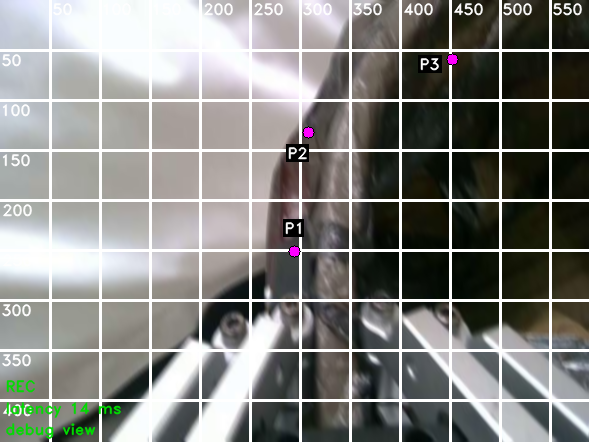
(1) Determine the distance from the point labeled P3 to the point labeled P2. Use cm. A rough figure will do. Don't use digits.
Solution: eight centimetres
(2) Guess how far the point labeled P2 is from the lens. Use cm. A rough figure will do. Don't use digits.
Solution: fifteen centimetres
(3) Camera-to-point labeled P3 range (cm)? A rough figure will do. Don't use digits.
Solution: fifteen centimetres
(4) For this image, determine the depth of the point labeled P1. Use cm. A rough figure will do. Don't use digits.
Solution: twelve centimetres
